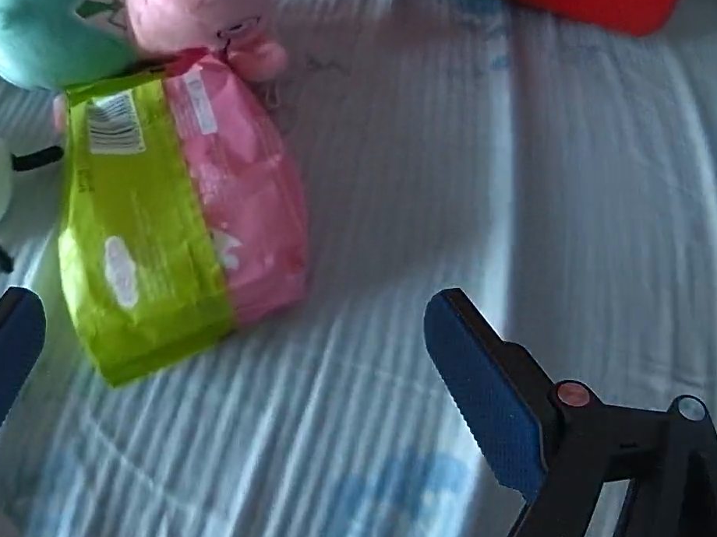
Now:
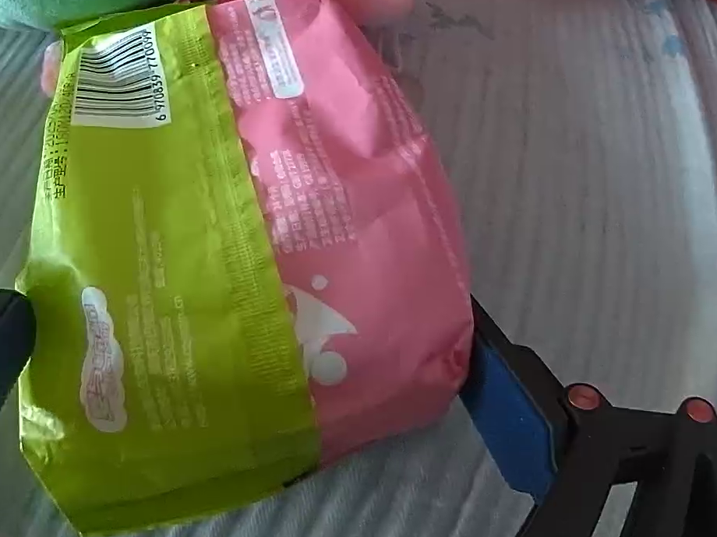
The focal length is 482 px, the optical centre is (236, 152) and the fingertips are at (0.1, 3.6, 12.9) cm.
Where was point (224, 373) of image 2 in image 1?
[182, 267]
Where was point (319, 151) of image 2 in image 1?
[224, 162]
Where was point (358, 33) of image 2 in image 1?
[247, 93]
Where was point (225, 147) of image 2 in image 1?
[176, 162]
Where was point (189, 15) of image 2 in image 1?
[151, 86]
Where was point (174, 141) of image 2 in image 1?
[149, 159]
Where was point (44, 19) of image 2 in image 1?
[57, 85]
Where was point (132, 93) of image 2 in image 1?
[122, 133]
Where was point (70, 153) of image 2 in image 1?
[92, 168]
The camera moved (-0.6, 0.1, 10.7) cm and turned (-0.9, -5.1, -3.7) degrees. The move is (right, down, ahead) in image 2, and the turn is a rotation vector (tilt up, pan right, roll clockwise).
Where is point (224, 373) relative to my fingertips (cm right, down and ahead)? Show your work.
In image 1: (182, 267)
Lens distortion: too large to triangulate
Depth by eye ~ 8.2 cm
Right of the camera ~ -0.2 cm
Down from the camera ~ 4.1 cm
Offset = (right, down, depth) - fingertips = (-0.2, 4.1, 8.2) - (0.1, 3.6, 12.9) = (-0.3, 0.5, -4.7) cm
Between the fingers? maybe
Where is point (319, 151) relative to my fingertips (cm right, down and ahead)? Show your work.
In image 1: (224, 162)
Lens distortion: small
Without the rotation = (224, 162) rotated by (0.9, 5.1, 3.7) degrees = (267, 155)
Disparity in x = 267 - 319 = -52 px
Pixels from centre = 267 - 236 = 31 px
Depth = (focal length * move right - pixels from centre * move ahead) / disparity = (482 * (-0.6) - 31 * 10.7) / (-52) = (-289.2 - 331.7) / (-52) = -620.9 / (-52) = 11.9 cm
Right of the camera = (x - centre x) * depth / focal length = (319 - 236) * 11.9 / 482 = 2.0 cm
Down from the camera = (y - centre y) * depth / focal length = (151 - 152) * 11.9 / 482 = 0.0 cm
Offset = (right, down, depth) - fingertips = (2.0, 0.0, 11.9) - (0.1, 3.6, 12.9) = (1.9, -3.6, -1.0) cm
Between the fingers? no
